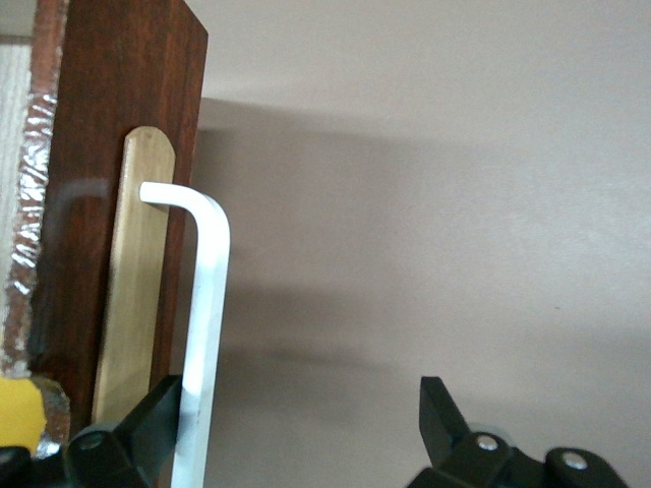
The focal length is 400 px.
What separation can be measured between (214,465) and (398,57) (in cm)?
32.6

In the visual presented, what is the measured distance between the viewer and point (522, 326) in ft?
0.839

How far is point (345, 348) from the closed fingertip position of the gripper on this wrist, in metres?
0.115

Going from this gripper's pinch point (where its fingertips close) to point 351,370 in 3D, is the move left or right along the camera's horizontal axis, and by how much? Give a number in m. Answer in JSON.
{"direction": "right", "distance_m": 0.026}

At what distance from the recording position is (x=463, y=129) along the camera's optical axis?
0.268m

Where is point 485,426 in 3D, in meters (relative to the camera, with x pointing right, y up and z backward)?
(0.103, -0.116, -0.256)

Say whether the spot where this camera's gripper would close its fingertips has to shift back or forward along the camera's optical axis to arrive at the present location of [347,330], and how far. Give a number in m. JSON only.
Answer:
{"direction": "forward", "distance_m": 0.113}

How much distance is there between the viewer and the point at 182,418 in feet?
0.463

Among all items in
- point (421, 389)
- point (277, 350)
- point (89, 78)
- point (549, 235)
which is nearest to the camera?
point (89, 78)

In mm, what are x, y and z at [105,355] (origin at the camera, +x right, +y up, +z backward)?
(-77, -37, -135)

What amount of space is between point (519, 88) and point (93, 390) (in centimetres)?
29.0

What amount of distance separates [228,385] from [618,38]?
35.5 cm

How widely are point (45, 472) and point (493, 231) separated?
253mm

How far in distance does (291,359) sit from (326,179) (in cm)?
13.2

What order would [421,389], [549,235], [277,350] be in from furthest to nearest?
[277,350] > [549,235] > [421,389]

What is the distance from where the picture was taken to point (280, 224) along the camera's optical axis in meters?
0.289

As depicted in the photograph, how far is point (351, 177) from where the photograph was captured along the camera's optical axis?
0.281m

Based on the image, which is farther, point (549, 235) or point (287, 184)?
point (287, 184)

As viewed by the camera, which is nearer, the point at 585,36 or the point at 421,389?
the point at 421,389

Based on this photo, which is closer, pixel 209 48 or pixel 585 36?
pixel 585 36

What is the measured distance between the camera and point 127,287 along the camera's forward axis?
0.470ft

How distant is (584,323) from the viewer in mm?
249

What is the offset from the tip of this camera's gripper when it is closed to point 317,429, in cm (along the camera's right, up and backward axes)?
(0.3, -6.6, -11.4)

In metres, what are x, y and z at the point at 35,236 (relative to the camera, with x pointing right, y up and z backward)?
(-0.084, 0.003, -0.112)

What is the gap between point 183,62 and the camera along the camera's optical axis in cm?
17.2

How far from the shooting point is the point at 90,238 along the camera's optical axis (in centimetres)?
12.9

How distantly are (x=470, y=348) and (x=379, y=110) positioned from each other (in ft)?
0.575
